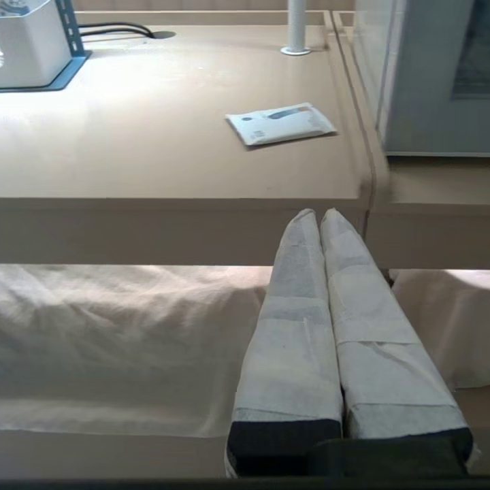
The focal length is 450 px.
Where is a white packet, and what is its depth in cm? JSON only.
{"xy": [297, 121], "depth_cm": 57.9}
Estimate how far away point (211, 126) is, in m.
0.585
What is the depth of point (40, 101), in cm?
65.5
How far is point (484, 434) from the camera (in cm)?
80.3
